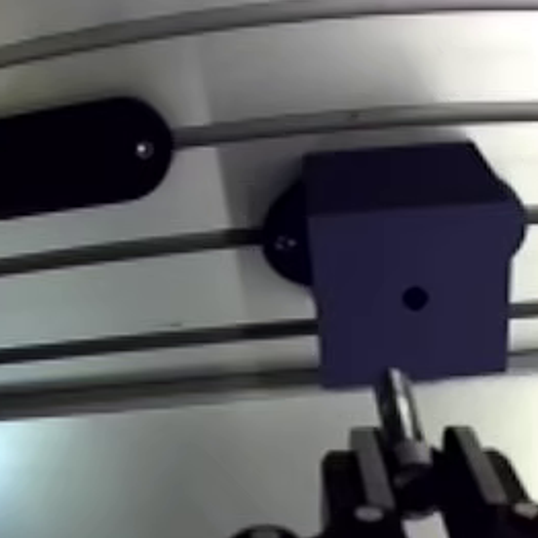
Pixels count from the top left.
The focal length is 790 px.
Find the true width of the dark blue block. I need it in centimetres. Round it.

Roughly 7 cm

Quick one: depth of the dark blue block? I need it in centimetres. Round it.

Roughly 27 cm

